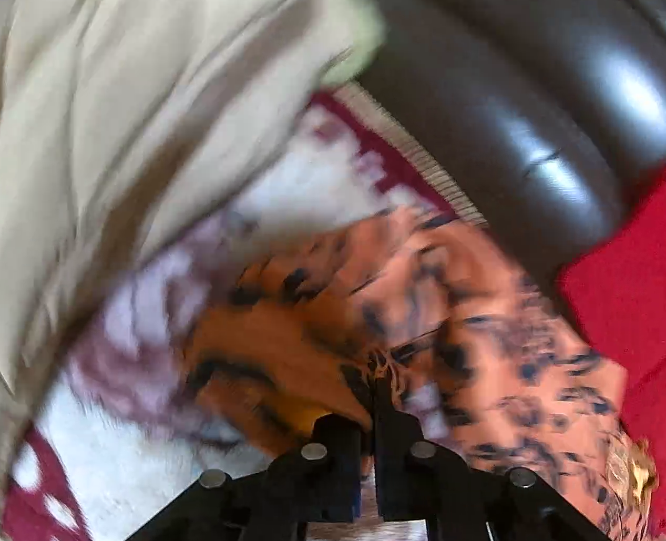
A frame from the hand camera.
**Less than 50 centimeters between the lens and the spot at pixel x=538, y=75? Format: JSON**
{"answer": true}

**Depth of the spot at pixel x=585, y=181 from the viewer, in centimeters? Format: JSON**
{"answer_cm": 25.4}

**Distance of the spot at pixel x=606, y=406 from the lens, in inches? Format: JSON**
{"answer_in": 6.3}

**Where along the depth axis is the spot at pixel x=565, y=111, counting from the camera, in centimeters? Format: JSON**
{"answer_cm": 26.8}

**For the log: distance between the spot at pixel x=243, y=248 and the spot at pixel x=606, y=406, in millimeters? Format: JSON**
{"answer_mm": 283}

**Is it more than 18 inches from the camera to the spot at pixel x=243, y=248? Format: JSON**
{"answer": false}

